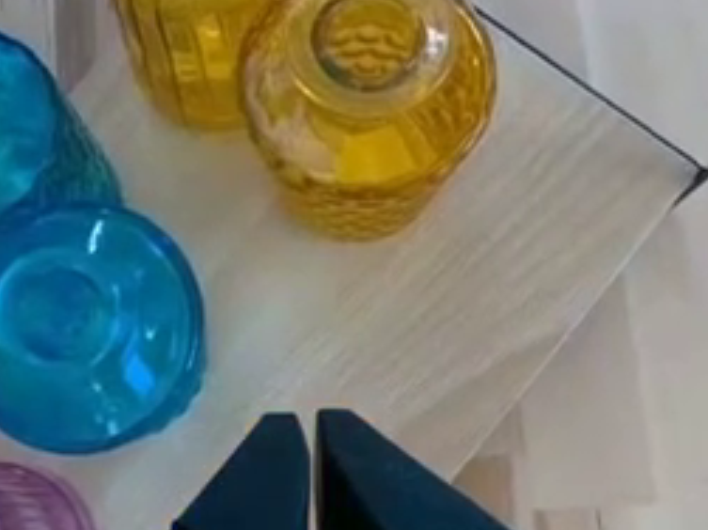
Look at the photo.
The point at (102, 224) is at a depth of 0.24 metres.
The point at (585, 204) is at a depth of 0.34 metres.
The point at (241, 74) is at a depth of 0.26 metres.
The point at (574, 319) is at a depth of 0.33 metres.
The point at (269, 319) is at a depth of 0.32 metres.
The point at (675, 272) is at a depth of 0.38 metres.
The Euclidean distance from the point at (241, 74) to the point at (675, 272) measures 0.20 metres.
